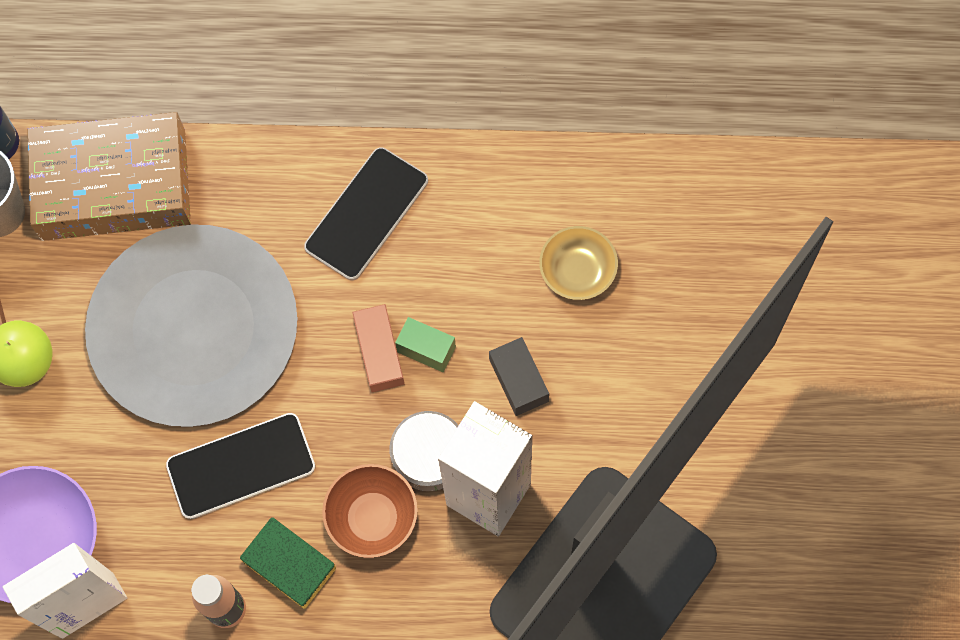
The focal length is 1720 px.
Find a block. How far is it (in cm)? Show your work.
Pixel: (378, 348)
Opposite edges: (369, 308), (388, 388)
Size in the image = sqrt((388 - 369)**2 + (388 - 308)**2) = 82 px
Real size ~ 9.5 cm
Distance from the camera = focal length * real size / size in the image = 1720 * 9.5 / 82 = 199.3 cm
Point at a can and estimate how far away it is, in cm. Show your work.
Pixel: (421, 448)
Opposite edges: (411, 485), (430, 411)
Size in the image = sqrt((430 - 411)**2 + (485 - 411)**2) = 76 px
Real size ~ 8.5 cm
Distance from the camera = focal length * real size / size in the image = 1720 * 8.5 / 76 = 192.4 cm
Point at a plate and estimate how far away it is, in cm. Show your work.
Pixel: (191, 325)
Opposite edges: (85, 326), (296, 326)
Size in the image = 296 - 85 = 211 px
Real size ~ 24.1 cm
Distance from the camera = focal length * real size / size in the image = 1720 * 24.1 / 211 = 196.5 cm
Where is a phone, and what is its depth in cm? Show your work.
Pixel: (240, 466)
Opposite edges: (174, 490), (306, 441)
Size in the image = sqrt((306 - 174)**2 + (490 - 441)**2) = 141 px
Real size ~ 15.6 cm
Distance from the camera = focal length * real size / size in the image = 1720 * 15.6 / 141 = 190.3 cm
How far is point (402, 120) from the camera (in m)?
2.96
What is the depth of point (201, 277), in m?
1.99
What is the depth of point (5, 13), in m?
3.04
